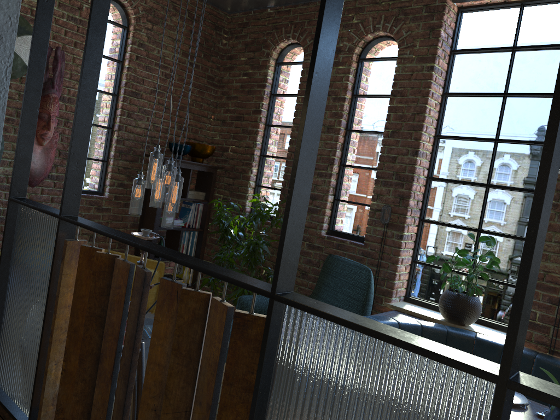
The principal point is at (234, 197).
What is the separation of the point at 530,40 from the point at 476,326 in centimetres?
210

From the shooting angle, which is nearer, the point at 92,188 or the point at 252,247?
the point at 252,247

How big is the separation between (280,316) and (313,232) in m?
3.53

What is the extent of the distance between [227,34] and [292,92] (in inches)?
42.5

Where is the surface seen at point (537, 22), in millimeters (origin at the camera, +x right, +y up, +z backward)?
(2186, 1263, -3482)

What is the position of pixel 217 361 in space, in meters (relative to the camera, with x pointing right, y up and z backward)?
(-0.03, -0.30, -0.87)

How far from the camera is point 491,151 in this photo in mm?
3620

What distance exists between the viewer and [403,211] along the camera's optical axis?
3740 millimetres

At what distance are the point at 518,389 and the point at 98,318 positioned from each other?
89 cm

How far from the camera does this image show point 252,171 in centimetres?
485

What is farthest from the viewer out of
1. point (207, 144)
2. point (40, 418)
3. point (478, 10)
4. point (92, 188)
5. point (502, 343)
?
point (207, 144)

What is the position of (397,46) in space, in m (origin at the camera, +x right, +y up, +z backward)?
(1.37, 1.27, -4.03)

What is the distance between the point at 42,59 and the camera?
4.94ft

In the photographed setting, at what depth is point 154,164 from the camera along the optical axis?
2860mm

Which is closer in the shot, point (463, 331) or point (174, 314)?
point (174, 314)

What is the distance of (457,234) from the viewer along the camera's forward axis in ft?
12.2

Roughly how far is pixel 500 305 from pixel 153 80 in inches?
138

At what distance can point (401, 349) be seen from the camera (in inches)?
26.3

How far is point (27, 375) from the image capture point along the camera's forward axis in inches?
54.9

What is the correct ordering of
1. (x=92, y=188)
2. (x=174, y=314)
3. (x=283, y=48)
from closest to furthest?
(x=174, y=314) → (x=92, y=188) → (x=283, y=48)

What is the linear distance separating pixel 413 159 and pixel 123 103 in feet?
8.43

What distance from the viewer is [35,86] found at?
150 cm

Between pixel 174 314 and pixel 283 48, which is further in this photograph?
pixel 283 48
